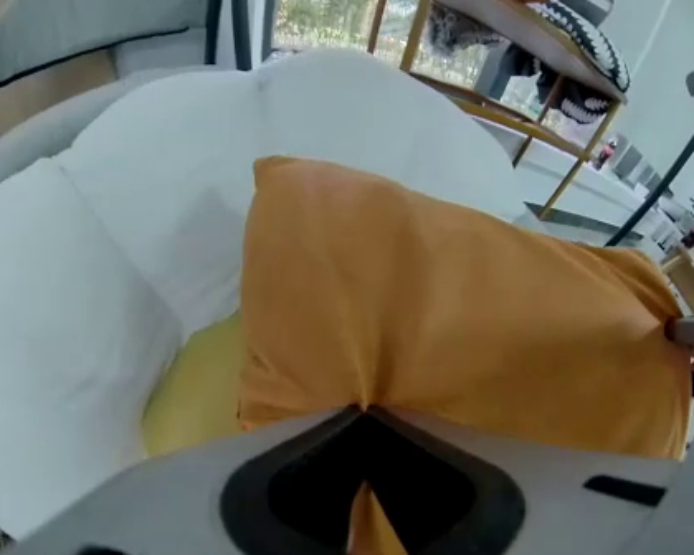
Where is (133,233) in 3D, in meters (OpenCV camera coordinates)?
(-0.234, -0.050, 0.226)

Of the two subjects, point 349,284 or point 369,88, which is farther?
point 369,88

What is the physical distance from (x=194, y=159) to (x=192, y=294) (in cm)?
15.9

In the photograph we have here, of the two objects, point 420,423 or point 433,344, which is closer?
point 420,423

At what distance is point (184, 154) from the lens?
9.18 inches

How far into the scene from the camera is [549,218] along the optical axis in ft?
3.811

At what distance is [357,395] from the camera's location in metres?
0.107

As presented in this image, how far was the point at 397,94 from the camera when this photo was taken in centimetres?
30.9

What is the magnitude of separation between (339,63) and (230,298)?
35.3 centimetres

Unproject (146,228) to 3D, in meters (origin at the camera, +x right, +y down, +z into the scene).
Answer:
(-0.220, -0.055, 0.232)

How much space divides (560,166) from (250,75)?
1.300 meters

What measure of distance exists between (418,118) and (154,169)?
0.346 metres

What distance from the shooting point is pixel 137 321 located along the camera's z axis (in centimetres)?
23.8

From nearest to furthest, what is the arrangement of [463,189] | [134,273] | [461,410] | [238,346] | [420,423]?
[420,423] < [461,410] < [134,273] < [238,346] < [463,189]

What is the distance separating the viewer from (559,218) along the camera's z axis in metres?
1.171

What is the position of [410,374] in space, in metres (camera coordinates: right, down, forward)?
(0.029, 0.045, 0.107)

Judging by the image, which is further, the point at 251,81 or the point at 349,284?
the point at 251,81

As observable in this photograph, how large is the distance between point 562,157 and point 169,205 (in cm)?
138.6

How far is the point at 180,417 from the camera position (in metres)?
0.232

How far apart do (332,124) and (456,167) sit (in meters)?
0.194

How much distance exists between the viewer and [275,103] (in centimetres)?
27.2

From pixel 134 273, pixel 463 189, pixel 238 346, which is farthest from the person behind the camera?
pixel 463 189

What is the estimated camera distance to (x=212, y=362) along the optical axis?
27.5 cm
